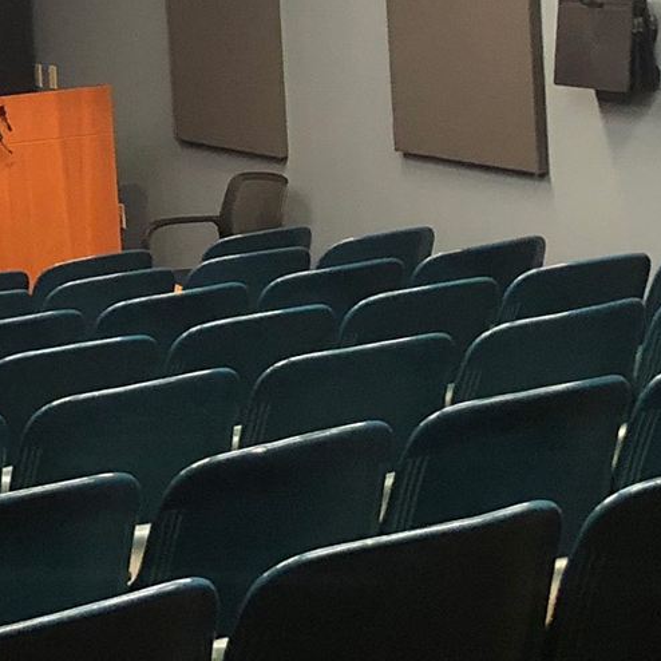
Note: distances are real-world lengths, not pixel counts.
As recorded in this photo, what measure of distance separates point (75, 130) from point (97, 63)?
7.97ft

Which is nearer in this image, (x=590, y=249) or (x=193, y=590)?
(x=193, y=590)

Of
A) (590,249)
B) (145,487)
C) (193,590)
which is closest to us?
(193,590)

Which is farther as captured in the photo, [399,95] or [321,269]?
[399,95]

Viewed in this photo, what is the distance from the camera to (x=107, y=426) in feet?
14.1

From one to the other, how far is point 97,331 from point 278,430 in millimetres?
1855

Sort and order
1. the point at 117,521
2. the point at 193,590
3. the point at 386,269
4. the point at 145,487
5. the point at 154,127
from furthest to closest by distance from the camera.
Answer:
the point at 154,127, the point at 386,269, the point at 145,487, the point at 117,521, the point at 193,590

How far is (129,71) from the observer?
477 inches

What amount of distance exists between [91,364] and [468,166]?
14.8 feet

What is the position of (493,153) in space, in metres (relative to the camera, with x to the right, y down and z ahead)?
(0.72, -0.78, 9.29)

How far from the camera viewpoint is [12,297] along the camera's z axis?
7298 millimetres

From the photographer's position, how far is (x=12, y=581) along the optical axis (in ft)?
10.2

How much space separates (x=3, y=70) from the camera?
12611 mm

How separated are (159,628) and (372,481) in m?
1.26

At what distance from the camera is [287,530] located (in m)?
3.49

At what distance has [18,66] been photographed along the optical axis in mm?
12664

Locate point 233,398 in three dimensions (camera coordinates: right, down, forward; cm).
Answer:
(-21, 15, 454)

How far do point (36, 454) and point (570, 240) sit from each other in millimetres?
5037

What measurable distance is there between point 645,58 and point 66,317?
3.10 meters

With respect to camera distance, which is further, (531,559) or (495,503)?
(495,503)

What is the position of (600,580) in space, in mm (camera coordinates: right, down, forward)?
(357, 331, 2773)

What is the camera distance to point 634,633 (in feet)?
9.27

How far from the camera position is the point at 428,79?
31.6ft
